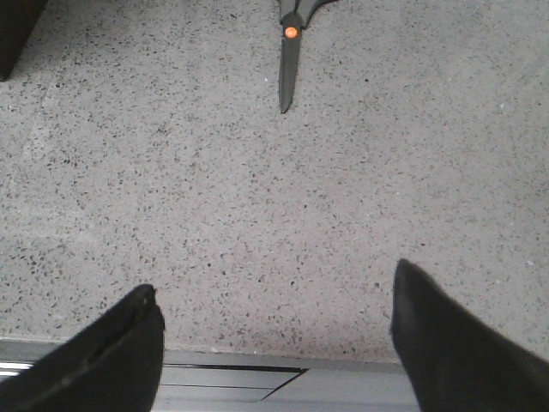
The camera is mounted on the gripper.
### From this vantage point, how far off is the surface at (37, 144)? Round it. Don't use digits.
twenty-eight centimetres

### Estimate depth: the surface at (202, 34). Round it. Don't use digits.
thirty-five centimetres

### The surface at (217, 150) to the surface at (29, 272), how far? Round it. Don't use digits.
fourteen centimetres

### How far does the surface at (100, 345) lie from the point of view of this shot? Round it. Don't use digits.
eight centimetres

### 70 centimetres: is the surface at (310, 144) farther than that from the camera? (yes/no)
no

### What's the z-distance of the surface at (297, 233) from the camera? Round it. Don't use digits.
twenty-seven centimetres

